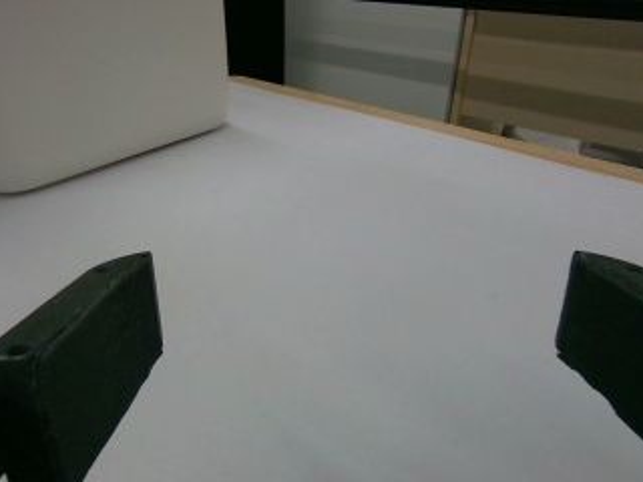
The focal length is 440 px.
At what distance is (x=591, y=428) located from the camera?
0.171 m

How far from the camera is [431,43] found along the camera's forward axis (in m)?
1.425

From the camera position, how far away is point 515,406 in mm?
179

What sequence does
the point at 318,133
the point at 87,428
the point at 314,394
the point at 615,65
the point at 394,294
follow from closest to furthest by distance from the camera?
the point at 87,428 → the point at 314,394 → the point at 394,294 → the point at 318,133 → the point at 615,65

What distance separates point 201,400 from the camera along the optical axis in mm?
181

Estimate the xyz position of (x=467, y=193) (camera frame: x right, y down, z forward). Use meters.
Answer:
(0.114, -0.037, 0.342)

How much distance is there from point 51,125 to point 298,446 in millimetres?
301

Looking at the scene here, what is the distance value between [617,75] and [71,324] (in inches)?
57.87

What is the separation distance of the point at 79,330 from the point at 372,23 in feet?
5.463

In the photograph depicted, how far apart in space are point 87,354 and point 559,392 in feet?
0.614

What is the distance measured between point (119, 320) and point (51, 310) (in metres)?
0.011

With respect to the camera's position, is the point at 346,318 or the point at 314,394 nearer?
the point at 314,394

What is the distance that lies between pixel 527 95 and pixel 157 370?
144.8 centimetres

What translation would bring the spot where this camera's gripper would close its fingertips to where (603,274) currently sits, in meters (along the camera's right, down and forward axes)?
(0.045, 0.000, -0.030)

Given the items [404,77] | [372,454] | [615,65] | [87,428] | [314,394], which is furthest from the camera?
[404,77]

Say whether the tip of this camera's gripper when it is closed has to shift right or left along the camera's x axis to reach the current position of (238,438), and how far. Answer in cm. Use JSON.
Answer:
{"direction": "left", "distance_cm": 4.1}

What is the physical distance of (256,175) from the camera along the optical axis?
0.369m

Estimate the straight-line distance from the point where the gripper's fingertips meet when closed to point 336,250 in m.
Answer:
0.163

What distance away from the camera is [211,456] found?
160 mm

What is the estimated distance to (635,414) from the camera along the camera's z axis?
77mm

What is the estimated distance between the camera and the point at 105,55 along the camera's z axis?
336mm

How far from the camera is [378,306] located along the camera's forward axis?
23.1 centimetres

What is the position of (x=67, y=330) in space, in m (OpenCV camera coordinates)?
(-0.037, 0.013, 0.064)

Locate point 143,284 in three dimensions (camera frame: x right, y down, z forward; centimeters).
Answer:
(-3.5, 0.8, 8.6)

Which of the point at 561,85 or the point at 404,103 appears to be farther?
the point at 404,103

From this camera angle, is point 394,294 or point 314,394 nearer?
point 314,394

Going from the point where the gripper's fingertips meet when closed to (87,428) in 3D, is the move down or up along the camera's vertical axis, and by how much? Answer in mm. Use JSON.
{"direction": "down", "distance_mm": 23}
